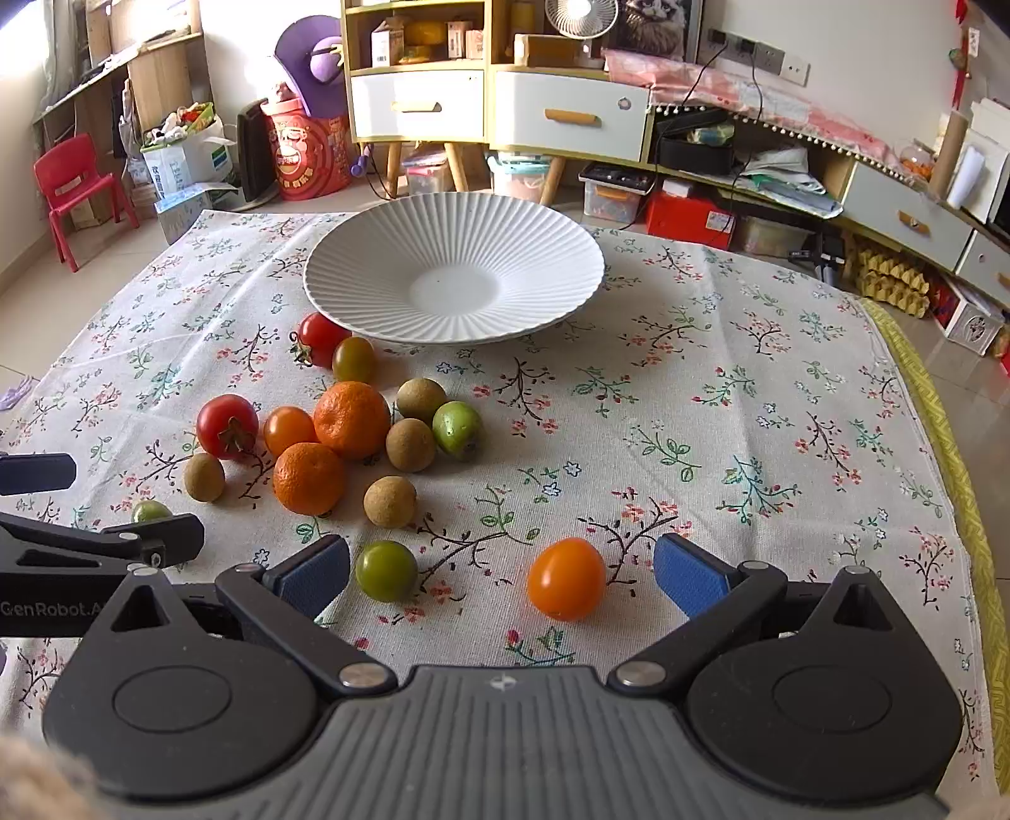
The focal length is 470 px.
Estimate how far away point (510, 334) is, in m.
0.246
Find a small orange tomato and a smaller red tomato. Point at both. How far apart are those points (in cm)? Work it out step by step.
Small orange tomato: at (566, 582), depth ≈ 17.4 cm
Smaller red tomato: at (226, 422), depth ≈ 22.1 cm
Offset across the image ≈ 18.3 cm
Depth offset = 22.1 − 17.4 = 4.7 cm
Straight-line distance = √(offset across the image² + depth offset²) = √(18.3² + 4.7²) = 18.9 cm
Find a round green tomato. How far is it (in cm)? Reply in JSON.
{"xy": [384, 568], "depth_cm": 18.4}
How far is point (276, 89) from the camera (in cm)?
100.2
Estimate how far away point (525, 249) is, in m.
0.344
